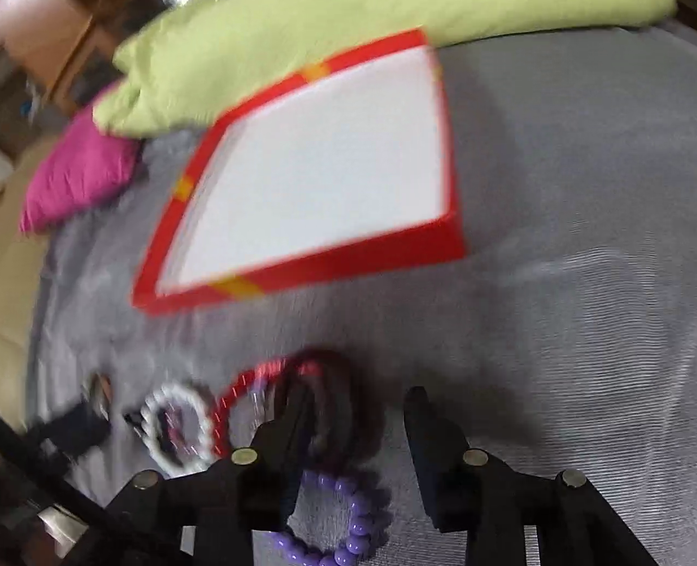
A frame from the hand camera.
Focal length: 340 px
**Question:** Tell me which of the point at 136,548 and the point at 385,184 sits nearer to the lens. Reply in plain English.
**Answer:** The point at 136,548 is closer.

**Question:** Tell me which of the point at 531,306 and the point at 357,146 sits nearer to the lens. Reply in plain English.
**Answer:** The point at 531,306 is closer.

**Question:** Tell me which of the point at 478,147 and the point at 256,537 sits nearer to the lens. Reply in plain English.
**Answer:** The point at 256,537 is closer.

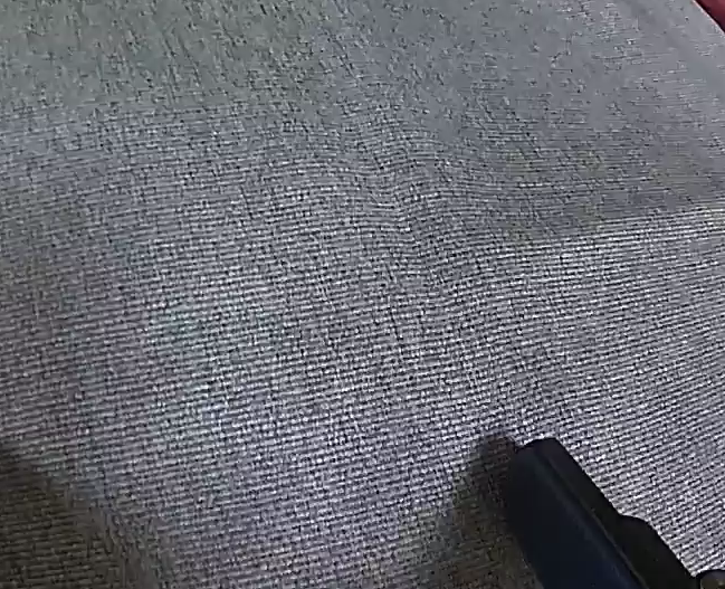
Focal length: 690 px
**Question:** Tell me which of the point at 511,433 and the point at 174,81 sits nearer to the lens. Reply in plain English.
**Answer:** The point at 511,433 is closer.

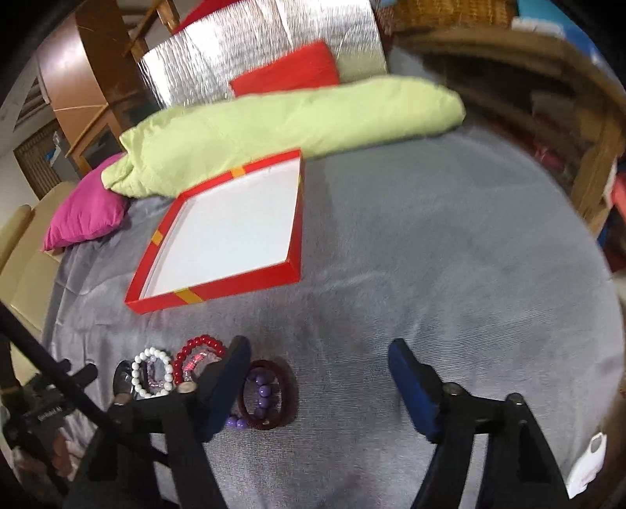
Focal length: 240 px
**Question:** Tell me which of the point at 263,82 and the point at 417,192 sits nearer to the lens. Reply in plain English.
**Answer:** The point at 417,192 is closer.

